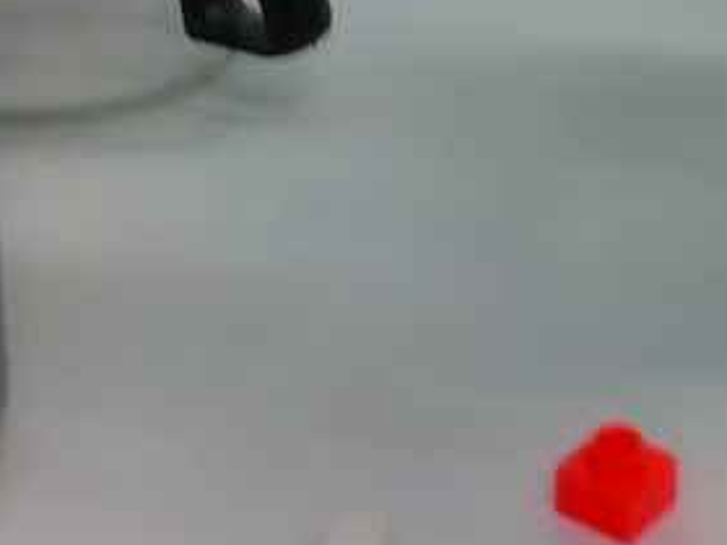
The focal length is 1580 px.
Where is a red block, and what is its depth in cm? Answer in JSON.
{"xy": [616, 484], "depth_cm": 26.8}
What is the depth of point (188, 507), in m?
0.278
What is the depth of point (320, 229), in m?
0.375
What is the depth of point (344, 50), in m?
0.489
